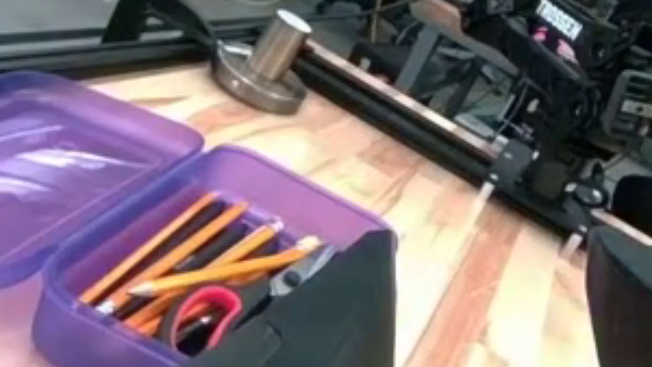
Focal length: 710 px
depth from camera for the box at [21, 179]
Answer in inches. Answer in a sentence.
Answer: From where the picture was taken, the box at [21, 179] is about 16.7 inches away.
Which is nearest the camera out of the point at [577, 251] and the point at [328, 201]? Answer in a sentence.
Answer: The nearer to the camera, of the point at [577, 251] and the point at [328, 201], is the point at [328, 201].
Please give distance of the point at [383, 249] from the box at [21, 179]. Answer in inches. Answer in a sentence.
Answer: The distance of the point at [383, 249] from the box at [21, 179] is about 14.5 inches.
